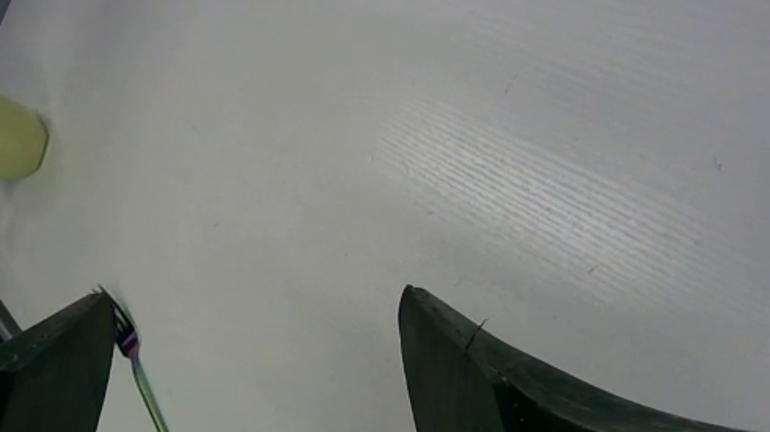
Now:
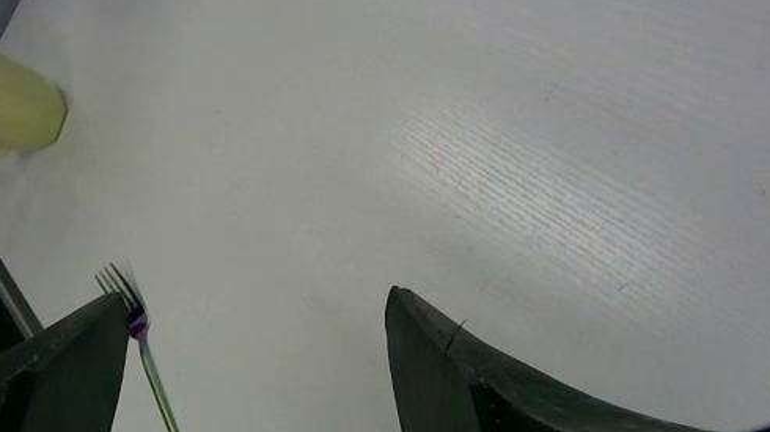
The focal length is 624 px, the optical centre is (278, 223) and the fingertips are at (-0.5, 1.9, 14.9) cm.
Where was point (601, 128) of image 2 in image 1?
[561, 115]
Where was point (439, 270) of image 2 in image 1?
[416, 267]
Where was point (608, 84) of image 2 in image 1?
[566, 72]
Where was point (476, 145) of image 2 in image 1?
[443, 141]
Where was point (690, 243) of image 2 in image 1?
[655, 222]
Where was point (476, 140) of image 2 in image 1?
[443, 136]
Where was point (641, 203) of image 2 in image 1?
[604, 186]
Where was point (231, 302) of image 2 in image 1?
[219, 314]
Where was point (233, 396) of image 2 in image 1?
[226, 408]
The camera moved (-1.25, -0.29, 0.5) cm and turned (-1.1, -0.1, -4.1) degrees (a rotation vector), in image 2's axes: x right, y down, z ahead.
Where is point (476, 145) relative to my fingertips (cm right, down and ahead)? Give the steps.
Match in image 1: (443, 141)
Lens distortion: small
With the camera's turn undone = (443, 141) rotated by (1.1, 0.1, 4.1) degrees = (450, 141)
Shift in x = 450 - 476 = -26 px
Pixels from centre = 450 - 278 = 172 px
Depth = (focal length * move right - pixels from centre * move ahead) / shift = (624 * (-1.25) - 172 * 0.5) / (-26) = (-780 - 86) / (-26) = -866 / (-26) = 33.3 cm
Right of the camera = (x - centre x) * depth / focal length = (476 - 278) * 33.3 / 624 = 10.6 cm
Down from the camera = (y - centre y) * depth / focal length = (145 - 223) * 33.3 / 624 = -4.2 cm
From the fingertips = (right, down, depth) - fingertips = (10.6, -4.2, 33.3) - (-0.5, 1.9, 14.9) = (11.1, -6.1, 18.4) cm
Between the fingers? no
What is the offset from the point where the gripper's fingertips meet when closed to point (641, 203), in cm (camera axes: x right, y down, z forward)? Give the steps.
Match in image 1: (604, 186)
Lens distortion: small
With the camera's turn undone = (604, 186) rotated by (1.1, 0.1, 4.1) degrees = (608, 197)
Shift in x = 608 - 641 = -33 px
Pixels from centre = 608 - 278 = 330 px
Depth = (focal length * move right - pixels from centre * move ahead) / shift = (624 * (-1.25) - 330 * 0.5) / (-33) = (-780 - 165) / (-33) = -945 / (-33) = 28.6 cm
Right of the camera ~ 16.9 cm
Down from the camera ~ -0.9 cm
From the fingertips = (right, down, depth) - fingertips = (16.9, -0.9, 28.6) - (-0.5, 1.9, 14.9) = (17.4, -2.8, 13.7) cm
Between the fingers? no
